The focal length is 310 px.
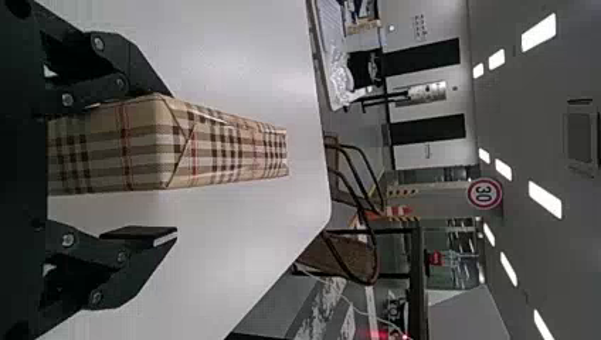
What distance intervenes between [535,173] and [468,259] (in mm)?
5500

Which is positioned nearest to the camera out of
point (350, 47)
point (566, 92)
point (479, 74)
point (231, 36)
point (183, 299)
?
point (183, 299)

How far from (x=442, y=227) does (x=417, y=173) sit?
1826mm

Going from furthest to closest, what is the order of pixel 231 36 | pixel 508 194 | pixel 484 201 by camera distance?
pixel 508 194 > pixel 484 201 > pixel 231 36

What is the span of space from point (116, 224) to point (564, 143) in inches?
194.90

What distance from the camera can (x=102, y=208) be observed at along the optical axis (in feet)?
0.664

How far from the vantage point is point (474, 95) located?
894.3 cm

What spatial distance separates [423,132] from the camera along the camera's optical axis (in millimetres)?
9558

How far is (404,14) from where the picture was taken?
29.874ft

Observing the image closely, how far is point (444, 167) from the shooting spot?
9548mm

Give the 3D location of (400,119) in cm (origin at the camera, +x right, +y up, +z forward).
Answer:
(300.1, 154.5, 971.1)

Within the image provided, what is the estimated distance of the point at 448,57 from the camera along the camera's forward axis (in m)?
8.984

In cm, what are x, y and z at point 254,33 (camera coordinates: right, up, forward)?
(-6.8, 18.2, 41.2)

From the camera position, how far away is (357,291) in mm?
4219

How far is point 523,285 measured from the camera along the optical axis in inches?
235.56

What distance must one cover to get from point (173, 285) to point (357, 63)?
4.693 feet

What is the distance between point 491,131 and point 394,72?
11.103ft

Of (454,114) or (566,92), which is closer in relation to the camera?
(566,92)

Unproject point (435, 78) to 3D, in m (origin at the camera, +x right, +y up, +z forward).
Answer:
(3.918, 2.706, 9.205)

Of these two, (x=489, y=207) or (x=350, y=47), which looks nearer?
(x=350, y=47)

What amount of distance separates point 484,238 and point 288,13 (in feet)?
34.707

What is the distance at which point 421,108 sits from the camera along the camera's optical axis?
9464 millimetres

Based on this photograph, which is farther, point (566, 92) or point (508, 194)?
point (508, 194)
